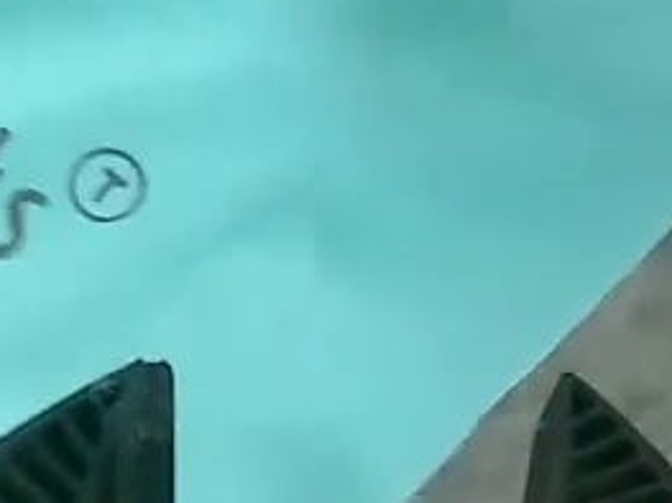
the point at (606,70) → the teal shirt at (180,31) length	0.07m
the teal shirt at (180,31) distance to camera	0.19m
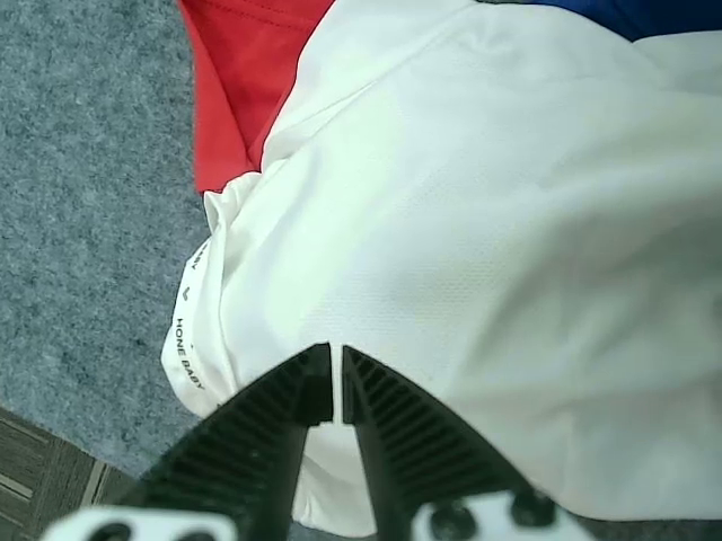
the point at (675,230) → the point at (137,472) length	0.28m
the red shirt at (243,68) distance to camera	0.23m
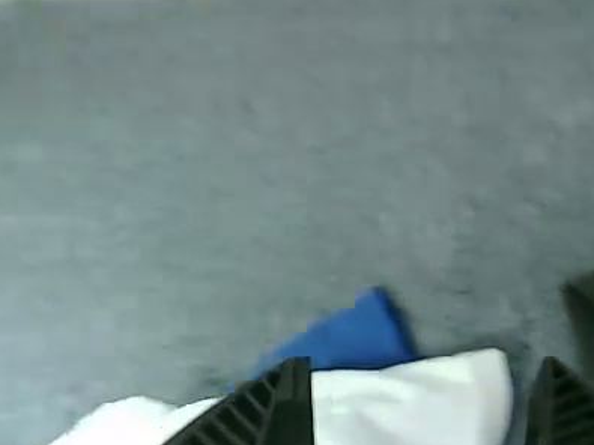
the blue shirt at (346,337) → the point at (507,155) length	0.13m
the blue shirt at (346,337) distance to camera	0.32m
